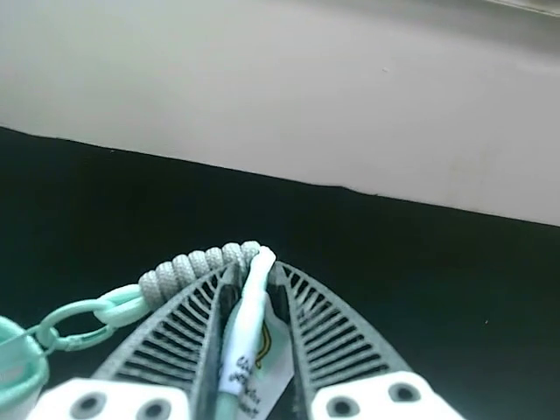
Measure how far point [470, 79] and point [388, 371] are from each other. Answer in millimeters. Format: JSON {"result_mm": 388}
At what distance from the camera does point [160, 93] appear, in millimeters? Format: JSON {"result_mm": 406}
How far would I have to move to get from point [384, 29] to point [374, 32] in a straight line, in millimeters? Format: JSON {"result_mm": 9}
